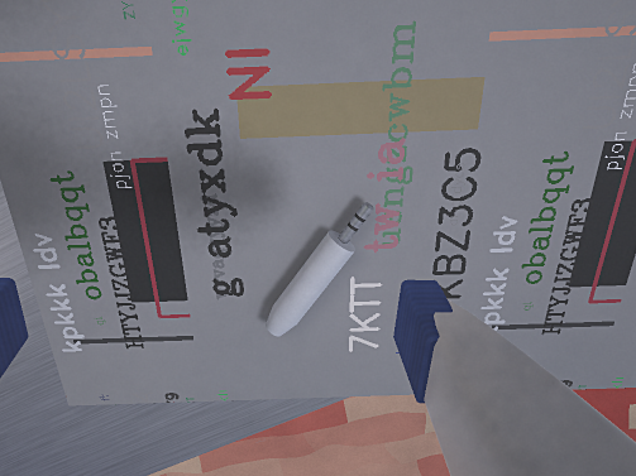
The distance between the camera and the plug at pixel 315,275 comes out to 0.152 m.
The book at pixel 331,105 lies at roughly 0.139 m from the camera.
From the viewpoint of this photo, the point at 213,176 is 0.146 m away.
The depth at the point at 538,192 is 0.156 m.
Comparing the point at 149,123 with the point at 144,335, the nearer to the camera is the point at 149,123.
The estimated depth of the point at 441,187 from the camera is 0.153 m.
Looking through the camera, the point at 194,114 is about 0.137 m away.
